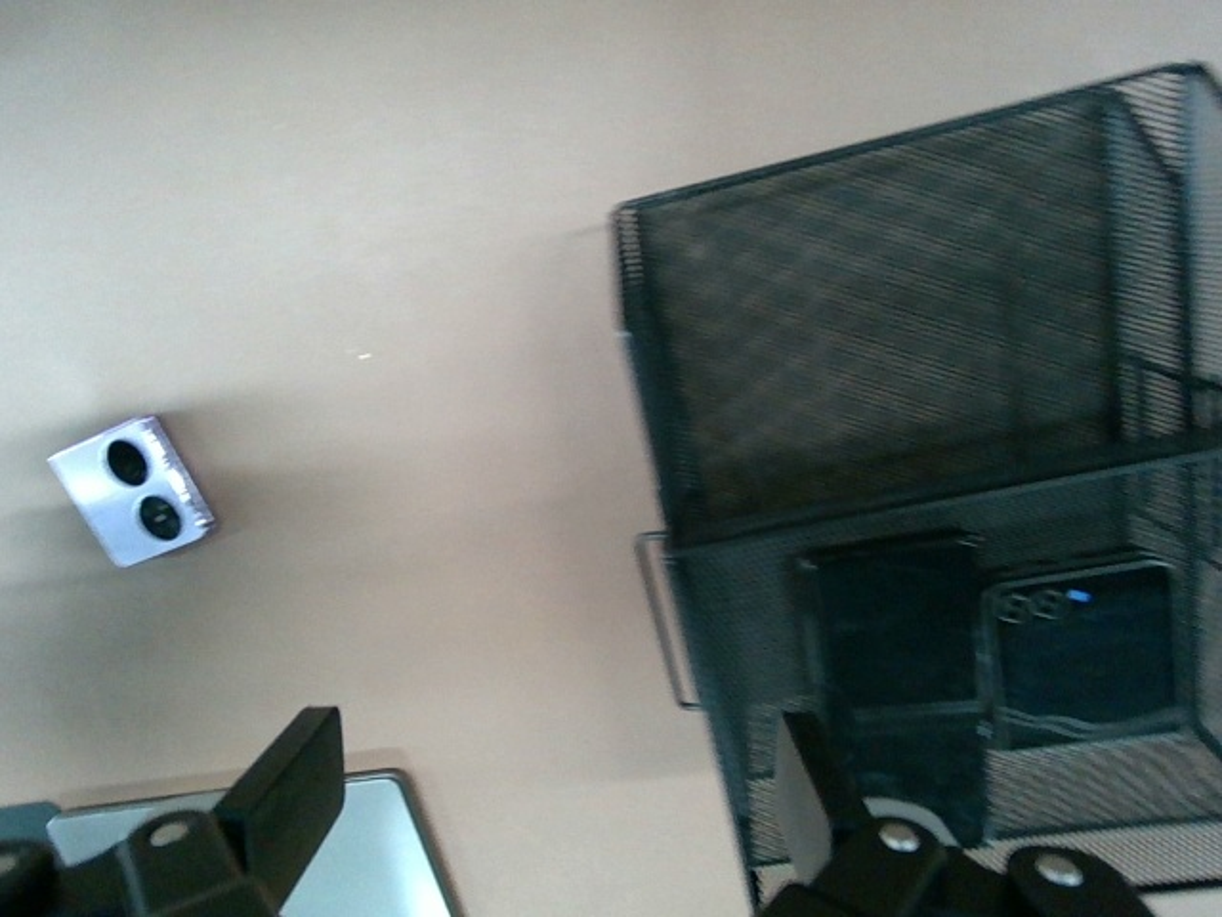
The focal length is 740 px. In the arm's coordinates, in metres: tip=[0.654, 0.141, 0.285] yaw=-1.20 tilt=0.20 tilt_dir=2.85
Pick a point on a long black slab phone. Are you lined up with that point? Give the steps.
Long black slab phone: at (1098, 650)
Going straight down, the gripper lands at: (653, 431)
Gap right in the image ≈ 0.192 m
Gap up in the image ≈ -0.054 m
Image right, in the arm's axes = (cos(yaw), sin(yaw)) = (cos(-1.20), sin(-1.20)) = (0.362, -0.932)
Image up, in the arm's axes = (-sin(yaw), cos(yaw)) = (0.932, 0.362)
Move = gap right · image right + gap up · image up = 0.192 · (0.362, -0.932) + (-0.054) · (0.932, 0.362) = (0.019, -0.198) m
Target = tip + move = (0.654, 0.141) + (0.019, -0.198) = (0.673, -0.057) m
Distance to move = √(0.019² + (-0.198)²) = 0.199 m
Lined up (within 0.02 m)? 0.199 ≥ 0.02, so no
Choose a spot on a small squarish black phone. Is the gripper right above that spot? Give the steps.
Small squarish black phone: at (888, 640)
Going straight down, the gripper lands at: (653, 431)
Gap right in the image ≈ 0.110 m
Gap up in the image ≈ -0.057 m
Image right, in the arm's axes = (cos(yaw), sin(yaw)) = (cos(-1.20), sin(-1.20)) = (0.362, -0.932)
Image up, in the arm's axes = (-sin(yaw), cos(yaw)) = (0.932, 0.362)
Move = gap right · image right + gap up · image up = 0.110 · (0.362, -0.932) + (-0.057) · (0.932, 0.362) = (-0.013, -0.123) m
Target = tip + move = (0.654, 0.141) + (-0.013, -0.123) = (0.641, 0.018) m
Distance to move = √((-0.013)² + (-0.123)²) = 0.124 m
Lined up (within 0.02 m)? 0.124 ≥ 0.02, so no
